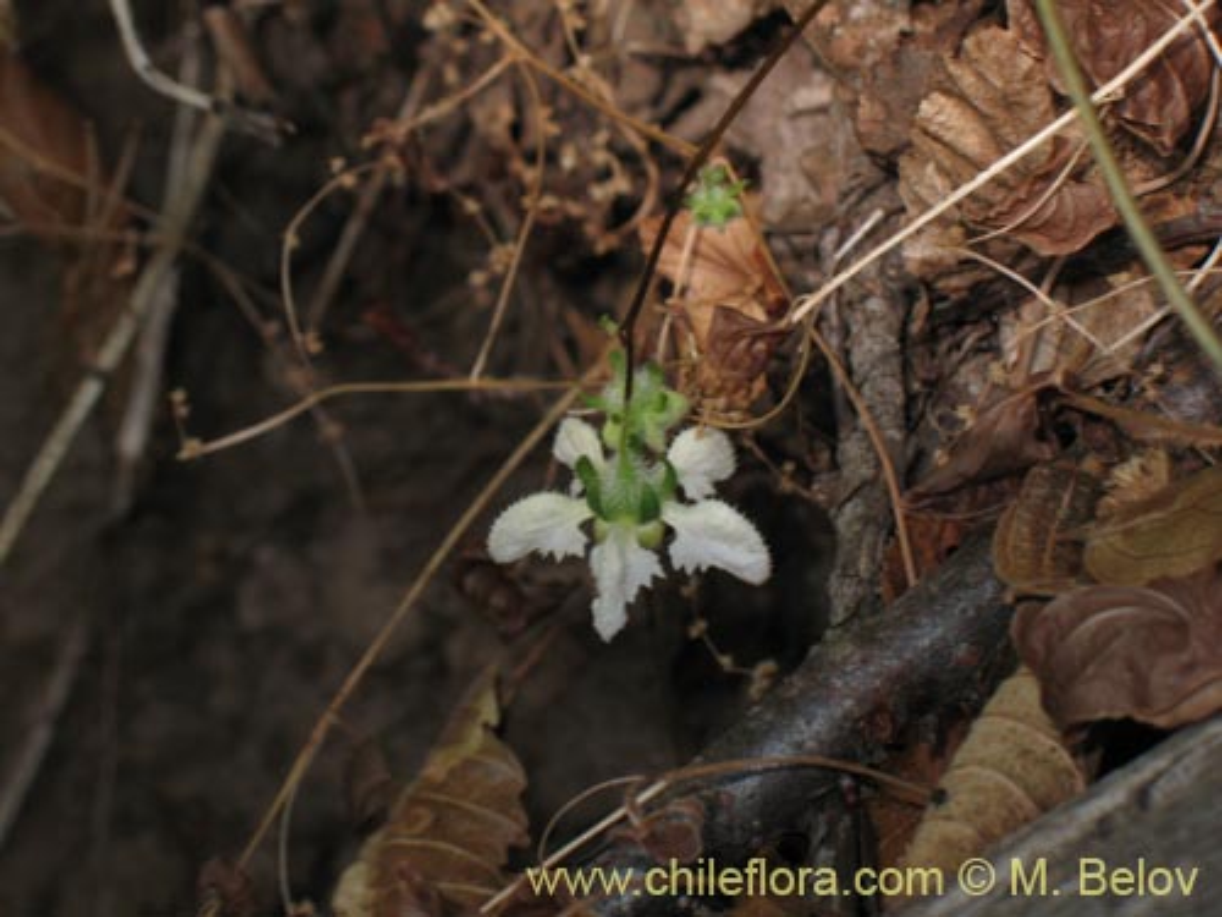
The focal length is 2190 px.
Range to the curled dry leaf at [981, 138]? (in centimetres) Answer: 24.3 centimetres
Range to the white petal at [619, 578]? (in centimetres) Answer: 22.9 centimetres
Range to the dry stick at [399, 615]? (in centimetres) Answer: 27.0 centimetres
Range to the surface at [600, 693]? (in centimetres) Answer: 33.0 centimetres
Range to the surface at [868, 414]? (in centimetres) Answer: 25.2 centimetres
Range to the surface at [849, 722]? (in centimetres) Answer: 22.8 centimetres
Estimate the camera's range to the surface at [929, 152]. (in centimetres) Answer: 24.8 centimetres
